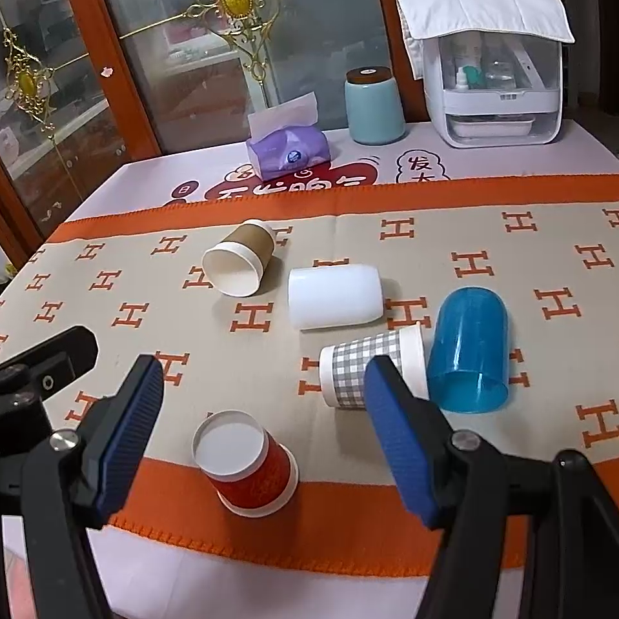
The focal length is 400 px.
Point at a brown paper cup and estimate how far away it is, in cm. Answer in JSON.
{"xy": [235, 264], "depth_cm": 46.5}
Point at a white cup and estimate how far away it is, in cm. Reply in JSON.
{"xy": [324, 296], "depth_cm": 38.0}
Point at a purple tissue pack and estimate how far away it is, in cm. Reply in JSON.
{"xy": [285, 141], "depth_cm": 68.4}
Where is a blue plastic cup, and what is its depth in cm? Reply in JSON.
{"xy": [468, 360], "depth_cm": 26.6}
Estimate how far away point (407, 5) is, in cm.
50.4
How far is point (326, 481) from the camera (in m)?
0.280
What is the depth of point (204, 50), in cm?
80.6
